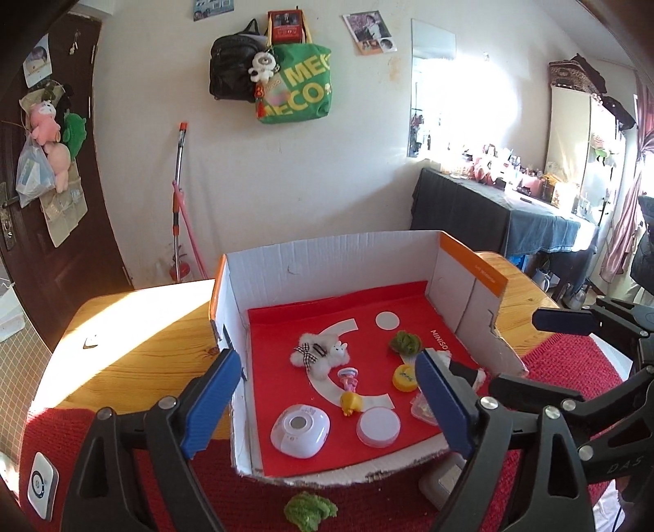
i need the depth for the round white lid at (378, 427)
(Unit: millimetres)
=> Estimated at 198 millimetres.
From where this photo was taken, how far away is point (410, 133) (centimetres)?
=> It's roughly 110.8 centimetres from the lens.
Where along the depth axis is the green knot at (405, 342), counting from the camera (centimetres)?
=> About 27.7 centimetres.
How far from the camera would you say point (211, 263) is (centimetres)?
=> Roughly 126.4 centimetres from the viewpoint.
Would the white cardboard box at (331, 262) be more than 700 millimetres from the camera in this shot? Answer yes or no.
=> no
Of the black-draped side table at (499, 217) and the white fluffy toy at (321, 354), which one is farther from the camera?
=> The black-draped side table, I'd say.
